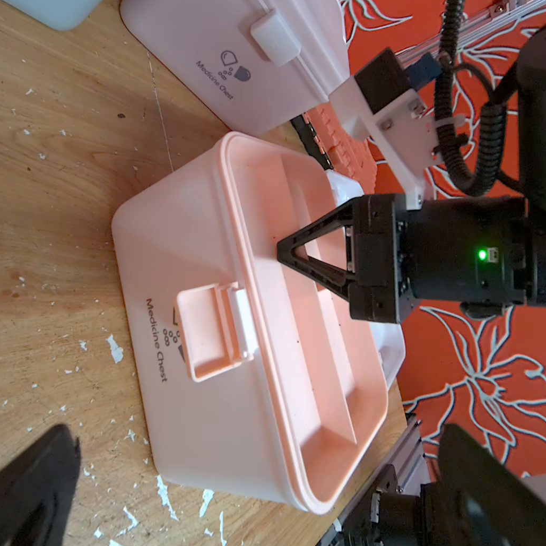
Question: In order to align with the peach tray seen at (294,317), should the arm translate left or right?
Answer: right

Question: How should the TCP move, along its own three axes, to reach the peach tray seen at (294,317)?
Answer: 1.1 inches right, then 3.5 inches down, then 6.3 inches forward

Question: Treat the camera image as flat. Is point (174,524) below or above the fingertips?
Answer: Below

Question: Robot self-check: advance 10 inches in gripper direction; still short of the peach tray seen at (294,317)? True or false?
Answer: False

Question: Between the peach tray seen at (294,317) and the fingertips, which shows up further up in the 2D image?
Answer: The peach tray seen at (294,317)

